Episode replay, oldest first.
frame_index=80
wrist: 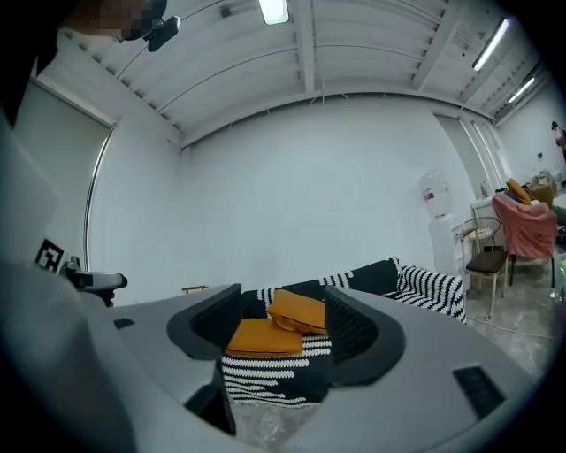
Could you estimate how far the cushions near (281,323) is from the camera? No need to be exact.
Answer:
708 mm
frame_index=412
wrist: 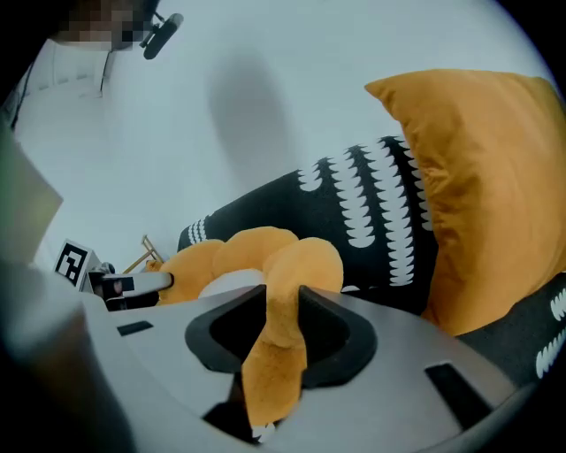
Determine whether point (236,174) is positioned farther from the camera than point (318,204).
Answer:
yes
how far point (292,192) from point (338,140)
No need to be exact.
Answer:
147 mm
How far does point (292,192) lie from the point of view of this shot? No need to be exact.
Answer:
274 mm
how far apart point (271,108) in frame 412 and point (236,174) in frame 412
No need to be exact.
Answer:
201 mm
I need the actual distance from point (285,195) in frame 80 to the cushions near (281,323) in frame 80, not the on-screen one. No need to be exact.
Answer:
1082 mm
